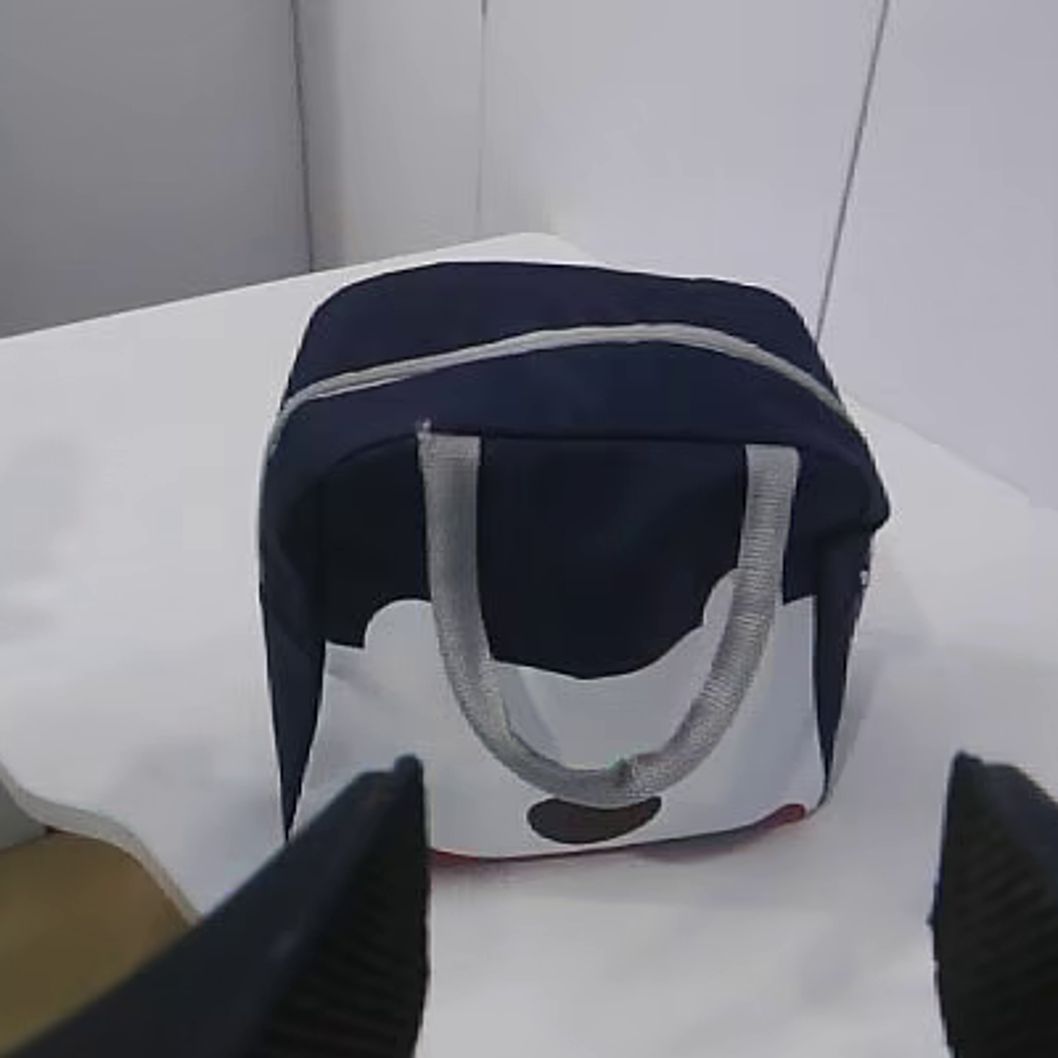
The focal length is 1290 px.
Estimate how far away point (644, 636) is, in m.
0.464
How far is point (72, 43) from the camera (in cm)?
114.9
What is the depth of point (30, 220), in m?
1.195
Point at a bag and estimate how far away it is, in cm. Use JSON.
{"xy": [575, 503], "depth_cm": 44.0}
